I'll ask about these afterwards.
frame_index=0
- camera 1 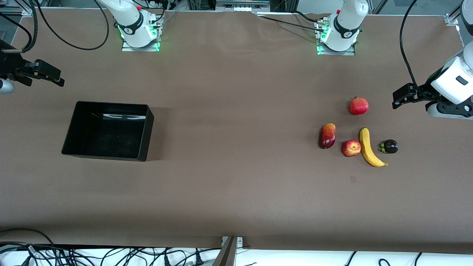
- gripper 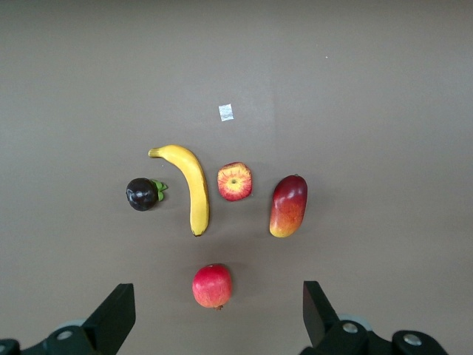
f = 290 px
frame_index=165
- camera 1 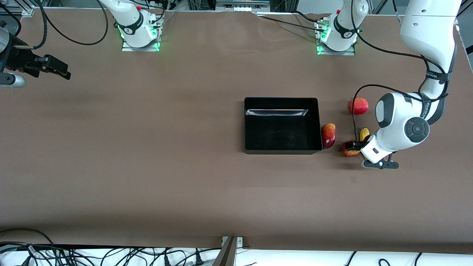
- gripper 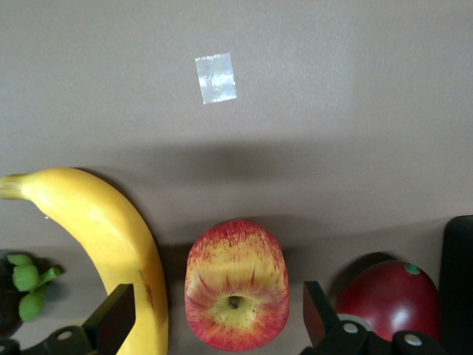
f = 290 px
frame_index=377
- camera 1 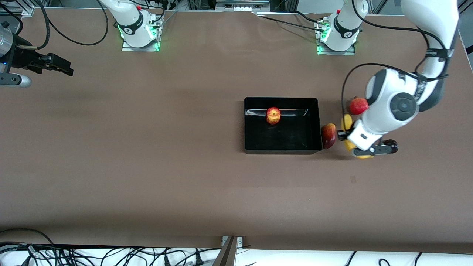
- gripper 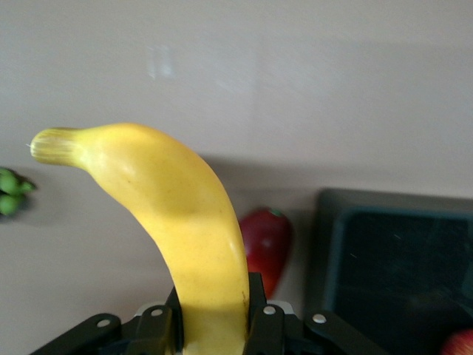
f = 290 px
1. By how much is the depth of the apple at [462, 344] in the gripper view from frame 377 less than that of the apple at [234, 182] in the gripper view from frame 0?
21.8 centimetres
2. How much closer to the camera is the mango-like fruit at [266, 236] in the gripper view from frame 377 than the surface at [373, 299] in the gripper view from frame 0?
33.9 centimetres
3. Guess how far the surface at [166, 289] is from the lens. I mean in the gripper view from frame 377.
Around 31.8 centimetres
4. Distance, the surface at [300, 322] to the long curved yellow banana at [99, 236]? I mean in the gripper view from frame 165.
Around 16.8 centimetres
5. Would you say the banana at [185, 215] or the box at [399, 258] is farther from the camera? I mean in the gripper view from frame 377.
The box
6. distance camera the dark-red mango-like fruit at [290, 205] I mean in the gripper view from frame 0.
Around 51.6 centimetres
